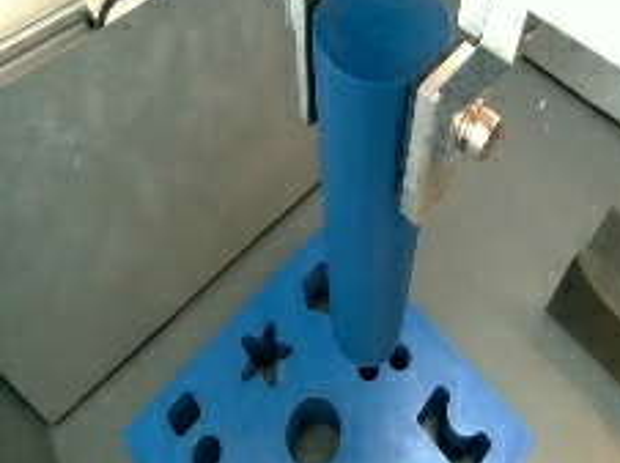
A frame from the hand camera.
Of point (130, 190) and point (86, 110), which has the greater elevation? point (86, 110)
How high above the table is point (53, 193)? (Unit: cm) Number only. 11
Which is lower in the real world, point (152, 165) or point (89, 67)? point (152, 165)
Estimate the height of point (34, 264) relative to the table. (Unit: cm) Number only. 9
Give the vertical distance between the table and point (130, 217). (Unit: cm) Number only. 7
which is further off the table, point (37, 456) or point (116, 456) point (37, 456)
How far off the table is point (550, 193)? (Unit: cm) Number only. 0
